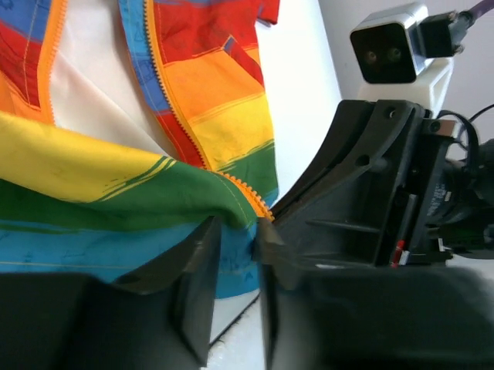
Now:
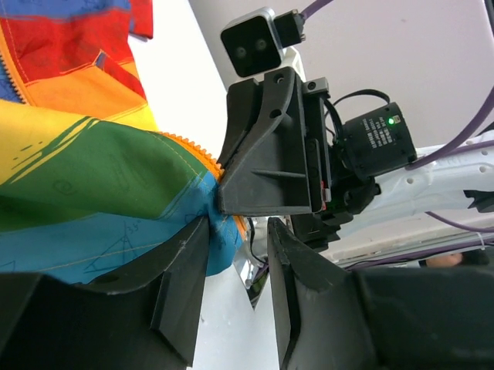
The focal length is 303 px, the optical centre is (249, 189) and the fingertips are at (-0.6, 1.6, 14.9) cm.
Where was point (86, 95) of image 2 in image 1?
[211, 79]
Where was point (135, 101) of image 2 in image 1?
[254, 88]
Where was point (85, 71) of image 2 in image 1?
[214, 55]
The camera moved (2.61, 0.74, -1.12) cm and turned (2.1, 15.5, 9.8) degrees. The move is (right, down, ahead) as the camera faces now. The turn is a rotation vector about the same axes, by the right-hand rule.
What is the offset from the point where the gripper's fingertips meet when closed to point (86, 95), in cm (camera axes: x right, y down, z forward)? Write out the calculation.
Same point in image 1: (211, 79)
Lens distortion: small, but the shift is too small to rely on once the turn is undone
Estimated depth ~ 30.0 cm
Right of the camera ~ -16.4 cm
Down from the camera ~ -9.4 cm
Offset = (right, down, depth) - fingertips = (-16.4, -9.4, 30.0) - (-0.6, 1.6, 14.9) = (-15.8, -11.0, 15.1) cm
Would the fingertips close on that exact spot? no
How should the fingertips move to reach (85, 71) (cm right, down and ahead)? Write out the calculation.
Same point in image 1: (214, 55)
Lens distortion: small, but the shift is too small to rely on once the turn is undone
Estimated depth ~ 30.8 cm
Right of the camera ~ -16.9 cm
Down from the camera ~ -12.2 cm
Offset = (right, down, depth) - fingertips = (-16.9, -12.2, 30.8) - (-0.6, 1.6, 14.9) = (-16.3, -13.8, 15.9) cm
Would the fingertips close on that exact spot? no
